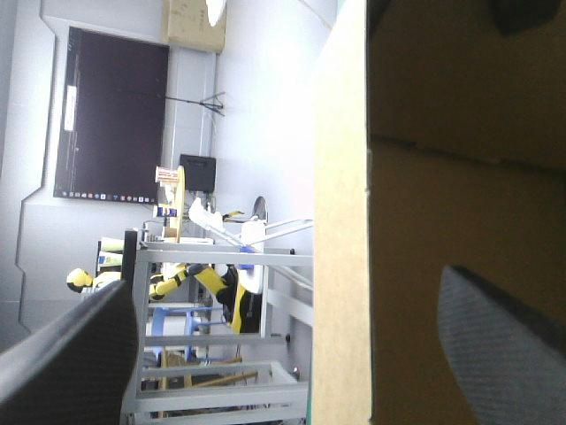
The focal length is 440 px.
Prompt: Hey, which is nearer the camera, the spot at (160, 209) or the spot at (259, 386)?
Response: The closer one is the spot at (259, 386).

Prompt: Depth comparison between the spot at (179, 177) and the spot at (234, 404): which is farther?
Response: The spot at (179, 177), it's more distant.

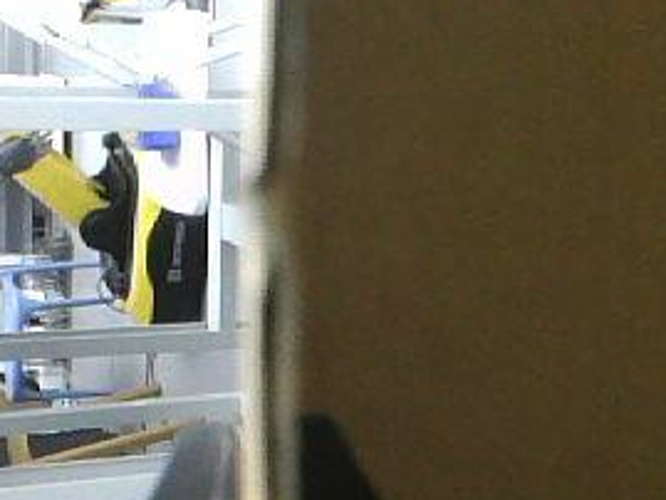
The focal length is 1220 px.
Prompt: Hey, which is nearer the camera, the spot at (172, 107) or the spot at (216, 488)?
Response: The closer one is the spot at (216, 488).

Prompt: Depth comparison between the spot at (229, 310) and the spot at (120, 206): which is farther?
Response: The spot at (120, 206), it's more distant.

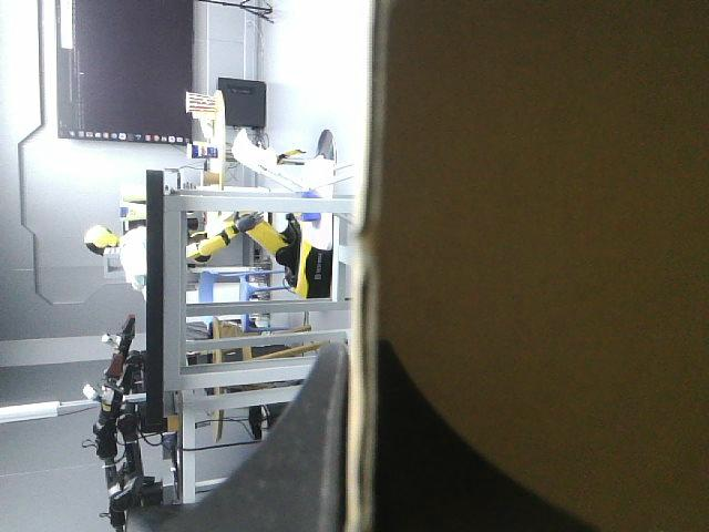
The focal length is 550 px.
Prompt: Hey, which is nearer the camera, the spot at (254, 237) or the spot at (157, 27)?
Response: The closer one is the spot at (254, 237).

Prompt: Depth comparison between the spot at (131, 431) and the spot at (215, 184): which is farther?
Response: The spot at (215, 184), it's more distant.

